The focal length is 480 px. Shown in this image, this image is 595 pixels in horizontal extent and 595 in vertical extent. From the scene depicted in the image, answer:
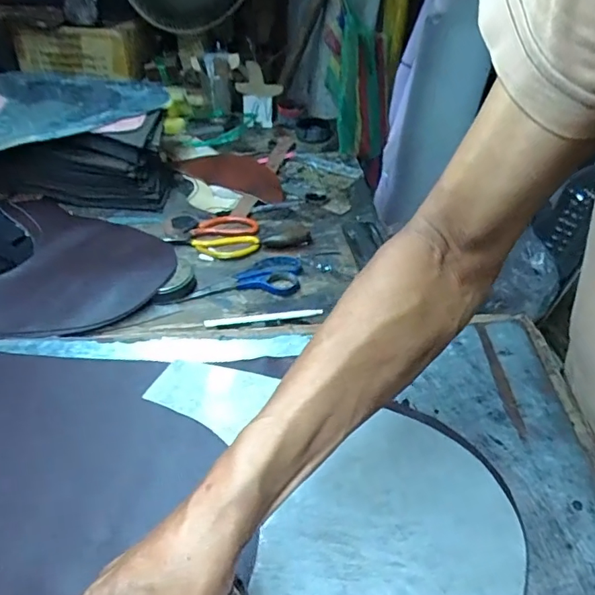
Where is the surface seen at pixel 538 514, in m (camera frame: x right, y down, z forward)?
(0.194, 0.175, 0.387)

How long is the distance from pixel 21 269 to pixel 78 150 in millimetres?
230

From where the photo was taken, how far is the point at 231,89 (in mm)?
1027

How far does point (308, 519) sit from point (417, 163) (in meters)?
1.79

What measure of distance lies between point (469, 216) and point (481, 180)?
25mm

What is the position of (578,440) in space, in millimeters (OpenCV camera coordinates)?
(254, 129, 436)

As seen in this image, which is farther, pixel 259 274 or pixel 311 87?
pixel 311 87

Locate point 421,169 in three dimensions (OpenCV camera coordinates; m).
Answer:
(0.510, -0.527, 1.980)

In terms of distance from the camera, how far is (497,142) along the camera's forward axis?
0.27 metres

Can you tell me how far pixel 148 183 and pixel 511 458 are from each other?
665 mm

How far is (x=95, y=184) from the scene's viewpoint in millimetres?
785

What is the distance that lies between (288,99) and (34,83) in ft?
1.70

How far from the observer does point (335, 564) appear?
36.2cm

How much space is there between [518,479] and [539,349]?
16.5 centimetres

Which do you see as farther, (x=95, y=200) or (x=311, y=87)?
(x=311, y=87)

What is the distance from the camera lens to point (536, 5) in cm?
24.1

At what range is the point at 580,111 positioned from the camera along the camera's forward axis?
9.47 inches

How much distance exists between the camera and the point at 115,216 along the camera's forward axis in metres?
0.80

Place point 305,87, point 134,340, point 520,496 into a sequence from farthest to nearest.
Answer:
point 305,87, point 134,340, point 520,496

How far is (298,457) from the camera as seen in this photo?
290 mm

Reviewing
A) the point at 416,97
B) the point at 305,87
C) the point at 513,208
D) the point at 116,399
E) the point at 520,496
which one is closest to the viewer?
the point at 513,208

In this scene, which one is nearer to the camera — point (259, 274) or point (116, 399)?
point (116, 399)

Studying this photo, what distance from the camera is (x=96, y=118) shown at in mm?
748
